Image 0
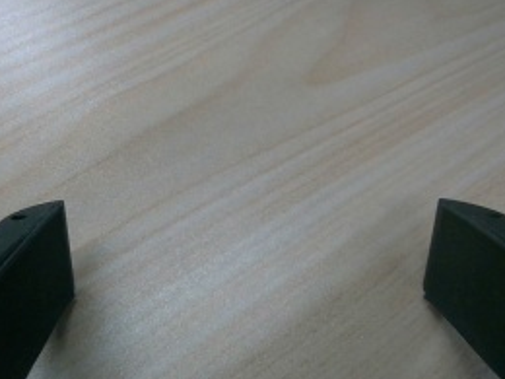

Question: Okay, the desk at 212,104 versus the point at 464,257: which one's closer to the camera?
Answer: Looks like the point at 464,257.

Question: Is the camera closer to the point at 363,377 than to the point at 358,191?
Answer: Yes.

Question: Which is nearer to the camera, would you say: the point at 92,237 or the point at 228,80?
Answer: The point at 92,237 is nearer the lens.

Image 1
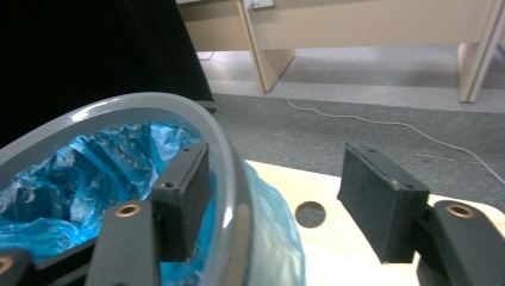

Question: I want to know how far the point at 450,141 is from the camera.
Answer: 120.3 cm.

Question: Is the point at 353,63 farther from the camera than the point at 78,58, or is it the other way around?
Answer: The point at 353,63 is farther.

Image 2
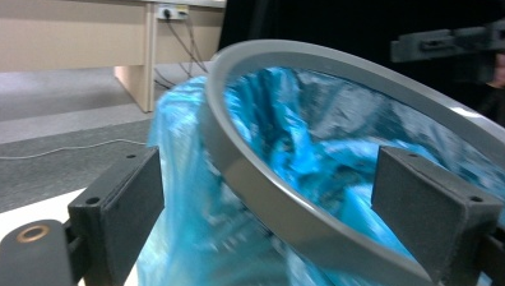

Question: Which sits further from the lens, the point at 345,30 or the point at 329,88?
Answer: The point at 345,30 is the farther one.

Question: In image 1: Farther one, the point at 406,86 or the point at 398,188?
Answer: The point at 406,86, I'd say.

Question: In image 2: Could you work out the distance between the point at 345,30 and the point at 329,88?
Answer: Around 106.8 cm.

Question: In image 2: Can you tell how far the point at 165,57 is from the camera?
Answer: The point at 165,57 sits about 164.0 cm away.

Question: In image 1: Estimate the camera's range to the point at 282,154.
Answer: 141.3 cm.

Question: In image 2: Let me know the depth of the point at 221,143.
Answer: Somewhere near 13.1 cm.

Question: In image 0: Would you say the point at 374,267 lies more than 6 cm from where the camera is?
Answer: Yes.

